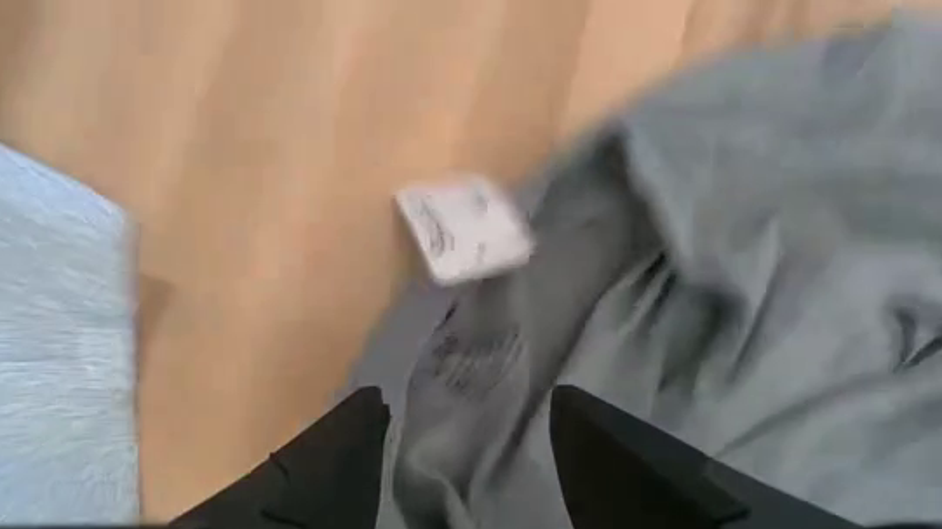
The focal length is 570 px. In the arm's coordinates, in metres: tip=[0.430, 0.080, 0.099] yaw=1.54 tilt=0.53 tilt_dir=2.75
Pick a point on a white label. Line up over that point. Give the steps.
White label: at (460, 227)
Going straight down, the gripper lands at: (405, 408)
Gap right in the image ≈ 0.019 m
Gap up in the image ≈ 0.063 m
Image right, in the arm's axes = (cos(yaw), sin(yaw)) = (cos(1.54), sin(1.54)) = (0.031, 1.000)
Image up, in the arm's axes = (-sin(yaw), cos(yaw)) = (-1.000, 0.031)
Move = gap right * image right + gap up * image up = 0.019 * (0.031, 1.000) + 0.063 * (-1.000, 0.031) = (-0.062, 0.021) m
Target = tip + move = (0.430, 0.080) + (-0.062, 0.021) = (0.368, 0.101) m
Distance to move = sqrt((-0.062)^2 + 0.021^2) = 0.065 m
Already lined up (within 0.02 m)? 0.065 >= 0.02, so no
